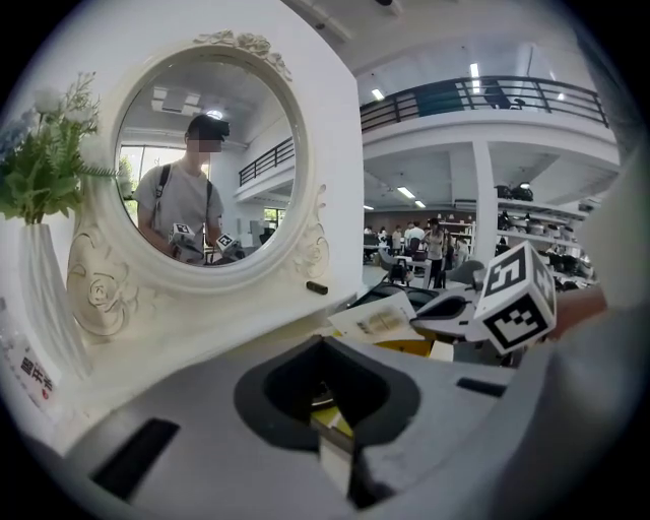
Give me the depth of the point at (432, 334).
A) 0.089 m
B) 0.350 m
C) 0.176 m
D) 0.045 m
C)
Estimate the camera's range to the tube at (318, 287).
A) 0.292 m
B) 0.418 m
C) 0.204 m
B)
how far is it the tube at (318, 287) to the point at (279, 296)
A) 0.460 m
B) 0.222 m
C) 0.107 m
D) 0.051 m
C)
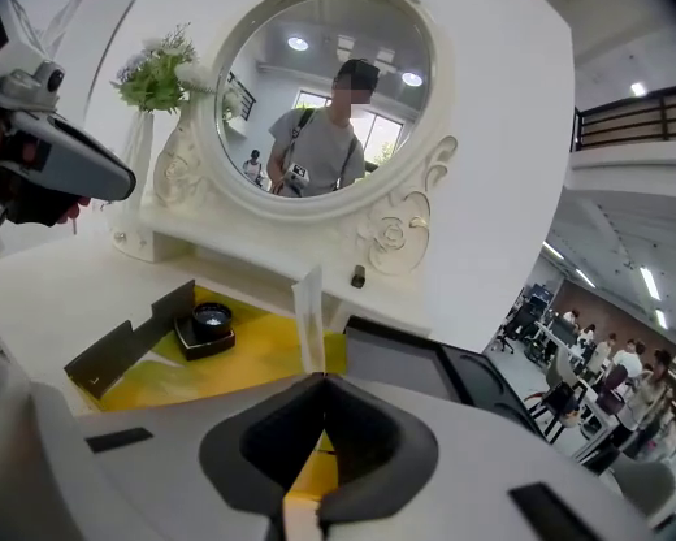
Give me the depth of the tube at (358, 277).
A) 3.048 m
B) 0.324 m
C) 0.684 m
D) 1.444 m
B)
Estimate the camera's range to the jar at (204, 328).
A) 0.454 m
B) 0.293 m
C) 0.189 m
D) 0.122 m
C)
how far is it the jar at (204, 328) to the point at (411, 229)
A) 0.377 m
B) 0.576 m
A)
